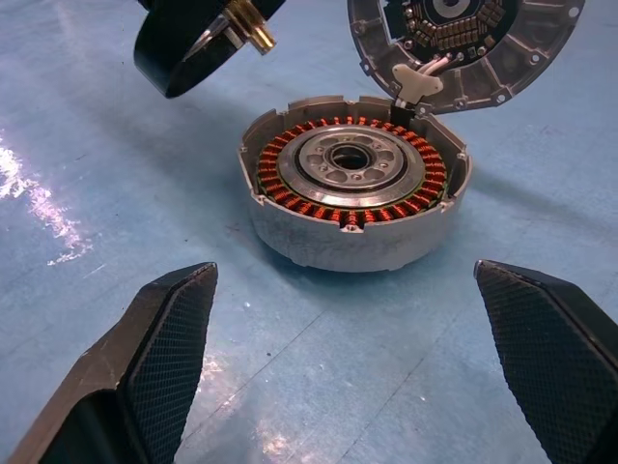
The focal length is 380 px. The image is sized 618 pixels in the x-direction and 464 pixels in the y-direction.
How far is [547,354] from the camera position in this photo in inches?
2.90

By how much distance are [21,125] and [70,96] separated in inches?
1.61

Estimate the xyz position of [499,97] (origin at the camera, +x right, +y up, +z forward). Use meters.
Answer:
(0.082, 0.056, 0.159)

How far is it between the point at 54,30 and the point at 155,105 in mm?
210

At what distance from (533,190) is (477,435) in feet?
0.42

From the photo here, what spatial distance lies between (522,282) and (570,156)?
0.561ft

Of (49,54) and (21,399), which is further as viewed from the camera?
(49,54)

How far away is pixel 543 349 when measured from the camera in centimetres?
7.5

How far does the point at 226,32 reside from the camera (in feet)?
0.52

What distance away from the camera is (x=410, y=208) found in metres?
0.14

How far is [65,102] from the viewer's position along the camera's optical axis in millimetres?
265

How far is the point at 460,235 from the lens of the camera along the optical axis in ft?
0.56

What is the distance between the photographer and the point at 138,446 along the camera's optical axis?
61 mm

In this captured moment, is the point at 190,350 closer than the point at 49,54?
Yes

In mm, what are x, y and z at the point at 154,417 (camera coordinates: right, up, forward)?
(-26, -32, 66)

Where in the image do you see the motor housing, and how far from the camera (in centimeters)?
[352,193], 14.6 centimeters

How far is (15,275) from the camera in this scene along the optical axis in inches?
6.27

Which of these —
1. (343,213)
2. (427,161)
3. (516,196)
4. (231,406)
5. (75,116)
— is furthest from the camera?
(75,116)
